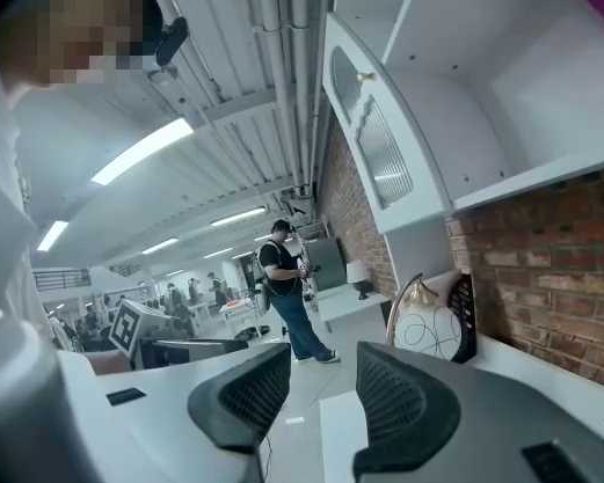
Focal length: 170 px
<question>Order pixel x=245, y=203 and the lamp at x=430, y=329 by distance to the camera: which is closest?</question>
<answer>lamp at x=430, y=329</answer>
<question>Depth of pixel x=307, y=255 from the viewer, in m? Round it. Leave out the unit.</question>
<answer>2.74</answer>
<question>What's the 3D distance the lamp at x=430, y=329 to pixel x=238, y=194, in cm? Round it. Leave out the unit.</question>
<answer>367</answer>
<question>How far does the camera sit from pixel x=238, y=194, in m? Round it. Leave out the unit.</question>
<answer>3.40</answer>
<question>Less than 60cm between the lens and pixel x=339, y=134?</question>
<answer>No.</answer>
